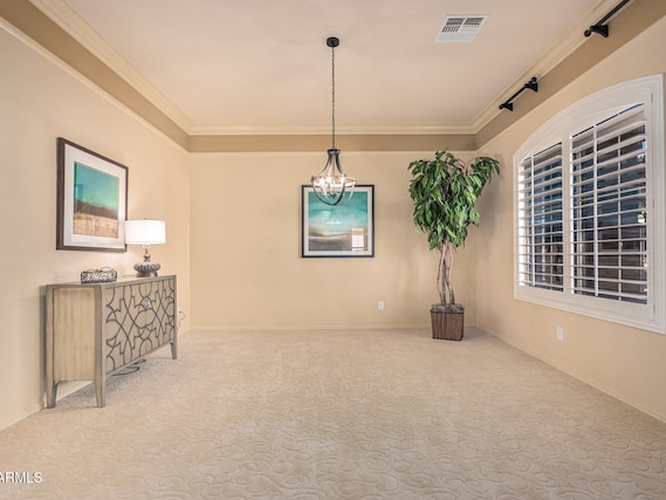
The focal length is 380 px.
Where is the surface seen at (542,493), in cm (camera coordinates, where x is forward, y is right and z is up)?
(170, 94, -109)

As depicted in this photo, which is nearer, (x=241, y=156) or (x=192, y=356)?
(x=192, y=356)

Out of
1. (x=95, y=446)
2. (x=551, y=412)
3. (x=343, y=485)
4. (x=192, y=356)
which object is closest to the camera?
(x=343, y=485)

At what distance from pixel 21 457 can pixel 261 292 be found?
348 cm

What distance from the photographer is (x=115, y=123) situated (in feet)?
11.7

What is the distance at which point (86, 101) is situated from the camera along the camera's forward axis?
3.13 metres

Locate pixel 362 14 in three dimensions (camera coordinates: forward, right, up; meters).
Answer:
(2.87, 0.22, 1.78)

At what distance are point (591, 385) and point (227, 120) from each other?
195 inches

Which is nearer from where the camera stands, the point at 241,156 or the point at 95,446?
the point at 95,446

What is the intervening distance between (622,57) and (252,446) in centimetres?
363

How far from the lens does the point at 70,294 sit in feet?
8.77

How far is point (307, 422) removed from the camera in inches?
96.0

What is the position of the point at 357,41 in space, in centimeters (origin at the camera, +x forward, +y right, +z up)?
(322, 21, 177)

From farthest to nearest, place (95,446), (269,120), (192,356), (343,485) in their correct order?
(269,120) → (192,356) → (95,446) → (343,485)

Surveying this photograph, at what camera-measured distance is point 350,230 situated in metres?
5.39

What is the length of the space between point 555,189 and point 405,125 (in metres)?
2.39

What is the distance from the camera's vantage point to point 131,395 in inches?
116

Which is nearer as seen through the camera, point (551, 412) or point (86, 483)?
point (86, 483)

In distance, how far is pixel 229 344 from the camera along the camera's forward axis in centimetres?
452

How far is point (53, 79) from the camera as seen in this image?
2.77 meters

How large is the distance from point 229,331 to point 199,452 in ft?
10.6

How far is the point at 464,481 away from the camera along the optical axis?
5.86 ft

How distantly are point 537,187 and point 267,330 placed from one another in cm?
378
